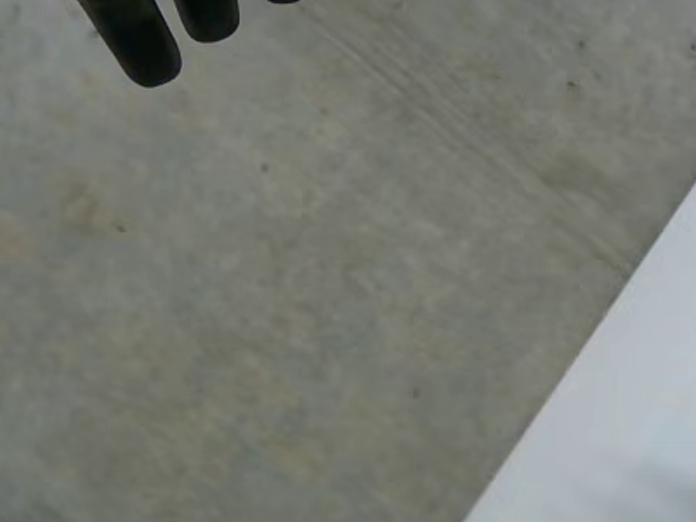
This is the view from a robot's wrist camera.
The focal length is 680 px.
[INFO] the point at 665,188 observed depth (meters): 0.611
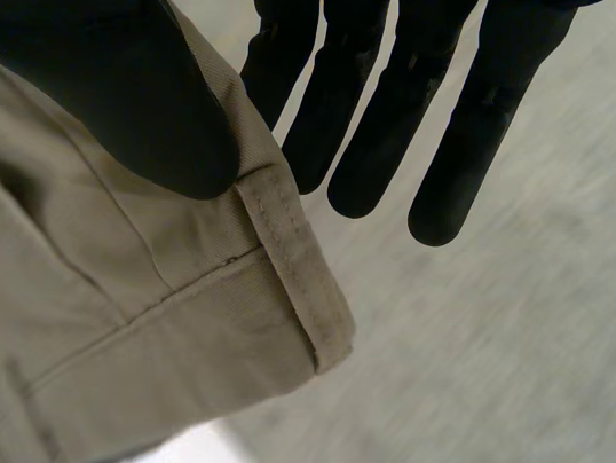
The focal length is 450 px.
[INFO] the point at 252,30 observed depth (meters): 0.790
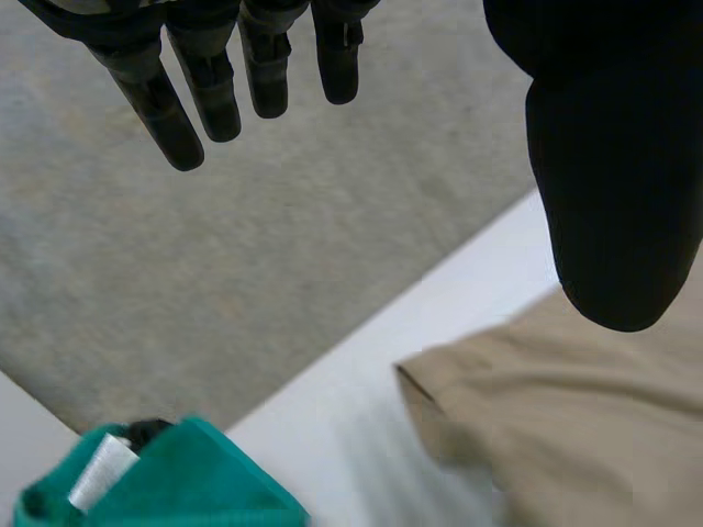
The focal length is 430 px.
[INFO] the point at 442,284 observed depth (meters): 0.612
